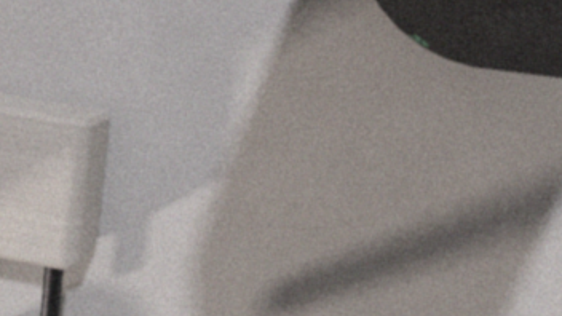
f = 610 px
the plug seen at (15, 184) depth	11.9cm
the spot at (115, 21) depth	13.2cm
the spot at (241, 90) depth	13.5cm
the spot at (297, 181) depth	13.9cm
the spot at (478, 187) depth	13.9cm
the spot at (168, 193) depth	13.9cm
